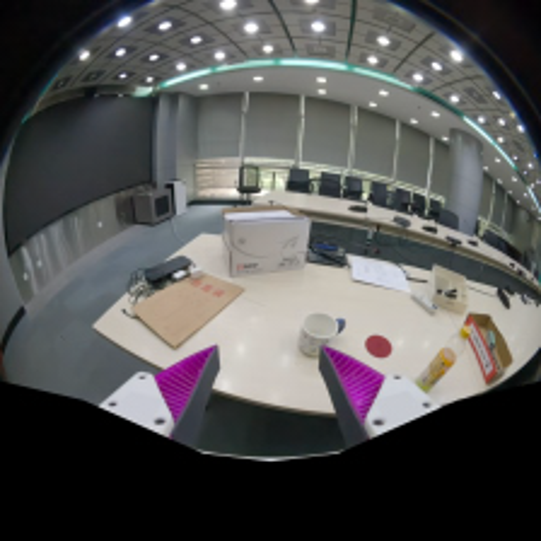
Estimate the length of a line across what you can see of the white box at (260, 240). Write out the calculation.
Actual span ≈ 32.0 cm
Edges: (226, 245), (308, 235)
Span in pixels = √((308 - 226)² + (245 - 235)²) = 83 px
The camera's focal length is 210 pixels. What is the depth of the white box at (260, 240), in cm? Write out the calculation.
Depth = focal length · actual span / span in pixels = 210 · 32.0 / 83 = 81.0 cm
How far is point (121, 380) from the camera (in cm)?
98.8
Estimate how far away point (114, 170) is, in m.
2.554
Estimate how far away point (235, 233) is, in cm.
72.3
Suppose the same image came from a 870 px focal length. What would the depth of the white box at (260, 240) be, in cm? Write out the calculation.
Depth = focal length · actual span / span in pixels = 870 · 32.0 / 83 = 335.4 cm
